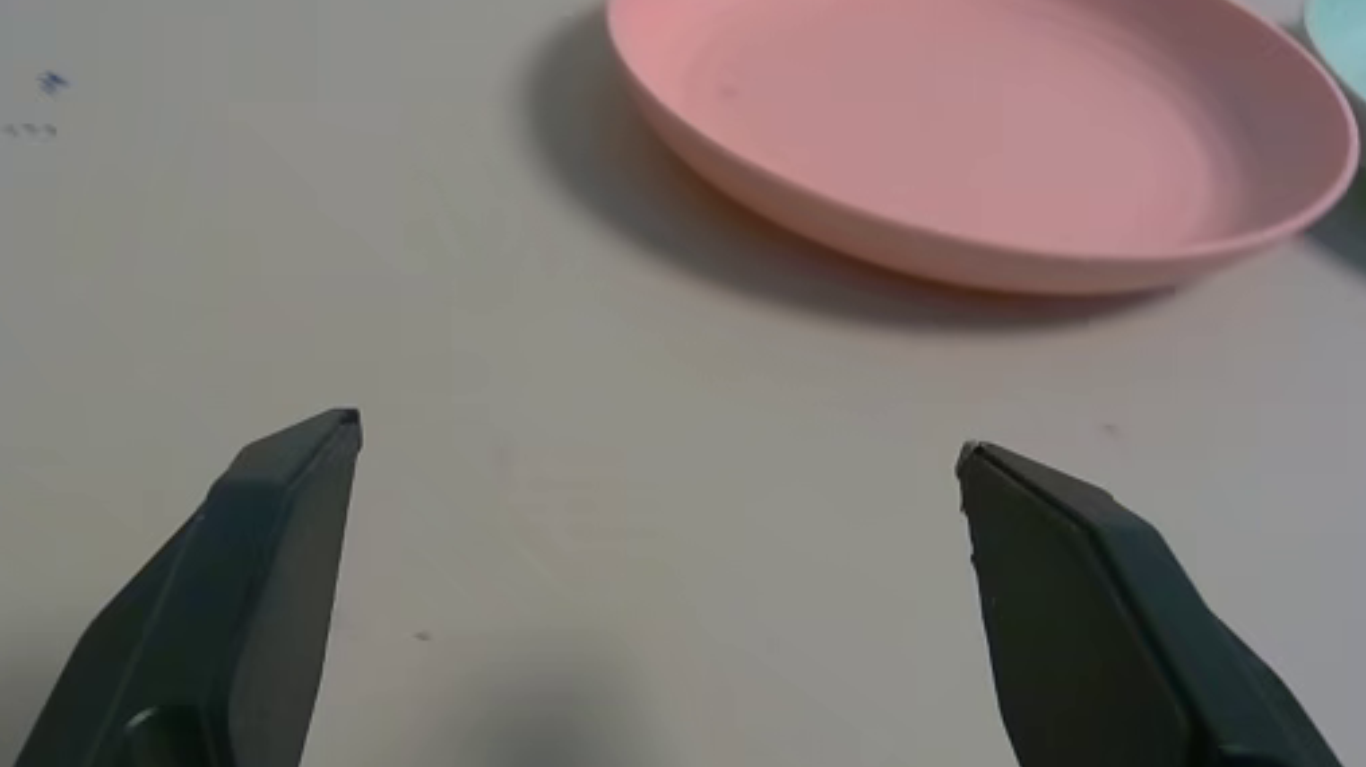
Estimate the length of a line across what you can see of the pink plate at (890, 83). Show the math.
Actual size ≈ 18.3 cm
Opposite edges: (610, 24), (1349, 182)
Apparent size = √((1349 − 610)² + (182 − 24)²) = 756 px
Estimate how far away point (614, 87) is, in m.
0.317
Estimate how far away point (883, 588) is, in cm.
20.3
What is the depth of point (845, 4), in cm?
33.6
